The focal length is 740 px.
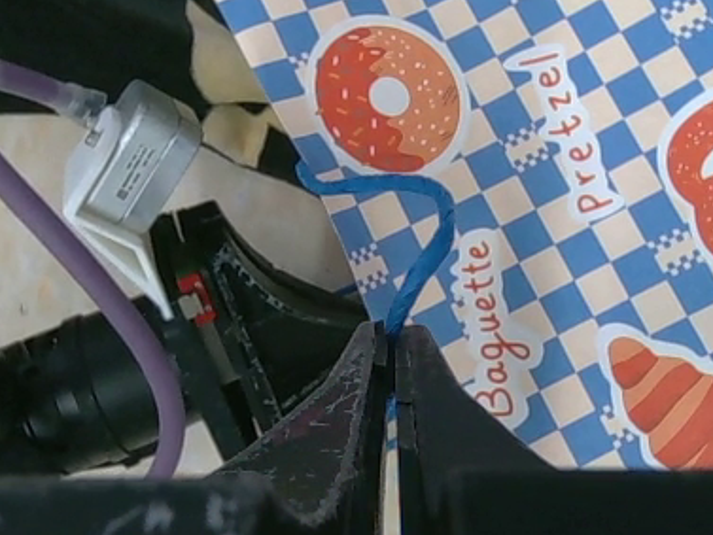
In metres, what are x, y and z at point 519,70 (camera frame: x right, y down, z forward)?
(0.046, -0.056, 0.206)

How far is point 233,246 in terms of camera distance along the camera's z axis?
10.83 inches

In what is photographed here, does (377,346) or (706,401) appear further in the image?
(706,401)

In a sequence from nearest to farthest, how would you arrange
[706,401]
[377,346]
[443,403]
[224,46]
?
[443,403]
[377,346]
[706,401]
[224,46]

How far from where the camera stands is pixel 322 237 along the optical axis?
389mm

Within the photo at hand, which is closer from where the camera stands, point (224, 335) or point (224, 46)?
point (224, 335)

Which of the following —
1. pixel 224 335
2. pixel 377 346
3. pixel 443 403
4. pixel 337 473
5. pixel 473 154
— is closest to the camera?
pixel 337 473

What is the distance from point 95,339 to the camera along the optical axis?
26.8 cm

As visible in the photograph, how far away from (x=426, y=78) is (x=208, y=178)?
0.739ft

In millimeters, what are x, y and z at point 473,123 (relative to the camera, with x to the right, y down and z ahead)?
(33, -41, 208)

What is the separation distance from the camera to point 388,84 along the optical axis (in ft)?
0.697

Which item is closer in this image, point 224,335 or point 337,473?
point 337,473

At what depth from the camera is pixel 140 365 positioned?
241mm

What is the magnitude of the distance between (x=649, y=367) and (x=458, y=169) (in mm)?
74

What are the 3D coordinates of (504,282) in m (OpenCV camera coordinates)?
(0.041, 0.004, 0.203)

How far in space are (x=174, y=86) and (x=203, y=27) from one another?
3.6 cm

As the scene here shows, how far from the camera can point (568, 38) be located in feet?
0.665

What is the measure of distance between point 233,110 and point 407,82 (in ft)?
0.659

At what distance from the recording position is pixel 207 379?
0.855 ft

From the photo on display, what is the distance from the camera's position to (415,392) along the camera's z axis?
0.104 meters

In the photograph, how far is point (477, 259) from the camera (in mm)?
204

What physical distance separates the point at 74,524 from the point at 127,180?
221 mm

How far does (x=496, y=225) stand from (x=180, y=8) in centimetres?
23.0
